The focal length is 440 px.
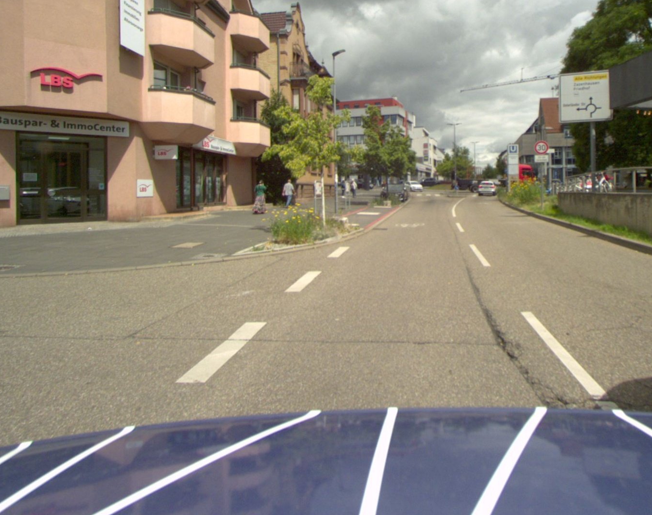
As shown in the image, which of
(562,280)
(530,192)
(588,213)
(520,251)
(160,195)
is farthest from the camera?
(530,192)

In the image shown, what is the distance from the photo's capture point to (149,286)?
327 inches

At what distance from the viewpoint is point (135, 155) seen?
16.3m

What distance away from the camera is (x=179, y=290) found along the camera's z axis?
25.8ft

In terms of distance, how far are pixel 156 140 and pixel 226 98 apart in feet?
22.2

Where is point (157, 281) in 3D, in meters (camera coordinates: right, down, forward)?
(-2.94, 0.37, 8.66)

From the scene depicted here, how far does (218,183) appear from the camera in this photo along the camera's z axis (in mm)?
23483

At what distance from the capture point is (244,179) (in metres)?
25.7

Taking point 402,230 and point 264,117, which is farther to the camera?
point 264,117

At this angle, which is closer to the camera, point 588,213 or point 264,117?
point 588,213

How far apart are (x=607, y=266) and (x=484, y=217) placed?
11.1 meters

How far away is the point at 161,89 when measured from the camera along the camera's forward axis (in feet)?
52.2

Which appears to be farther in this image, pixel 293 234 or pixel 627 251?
pixel 293 234

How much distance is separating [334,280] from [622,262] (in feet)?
18.0

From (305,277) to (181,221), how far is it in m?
10.4

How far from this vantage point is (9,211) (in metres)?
14.8

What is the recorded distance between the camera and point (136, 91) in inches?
620

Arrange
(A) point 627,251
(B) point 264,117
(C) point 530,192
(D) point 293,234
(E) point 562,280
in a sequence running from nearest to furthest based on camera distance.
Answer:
(E) point 562,280
(A) point 627,251
(D) point 293,234
(C) point 530,192
(B) point 264,117

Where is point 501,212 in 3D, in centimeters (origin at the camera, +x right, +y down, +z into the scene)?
(865, -214, 2035)

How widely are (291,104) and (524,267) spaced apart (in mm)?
24350

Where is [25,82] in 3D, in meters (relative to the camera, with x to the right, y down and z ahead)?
(-8.35, -5.02, 13.27)

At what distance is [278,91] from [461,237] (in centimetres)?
2006

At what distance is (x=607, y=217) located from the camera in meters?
11.7
